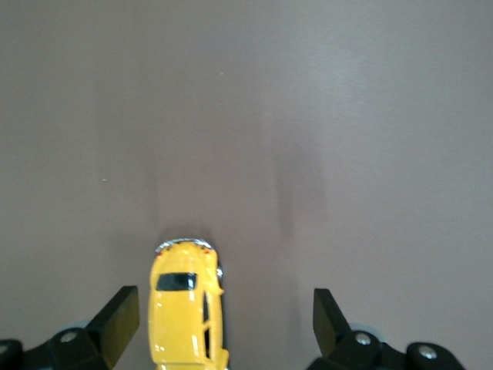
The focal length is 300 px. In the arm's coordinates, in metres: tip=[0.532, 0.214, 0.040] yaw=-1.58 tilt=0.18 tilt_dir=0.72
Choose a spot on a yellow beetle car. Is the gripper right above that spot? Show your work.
Yellow beetle car: at (187, 309)
Going straight down, the gripper lands at: (240, 273)
Gap right in the picture: about -0.026 m
Gap up in the picture: about -0.012 m
Picture right, in the arm's axes = (cos(yaw), sin(yaw)) = (cos(-1.58), sin(-1.58)) = (-0.009, -1.000)
Picture up, in the arm's axes = (-sin(yaw), cos(yaw)) = (1.000, -0.009)
Move = gap right * picture right + gap up * picture up = -0.026 * (-0.009, -1.000) + (-0.012) * (1.000, -0.009) = (-0.012, 0.026) m
Target = tip + move = (0.532, 0.214) + (-0.012, 0.026) = (0.520, 0.240) m
Distance to move = sqrt((-0.012)^2 + 0.026^2) = 0.029 m
Lined up (within 0.02 m)? 0.029 >= 0.02, so no
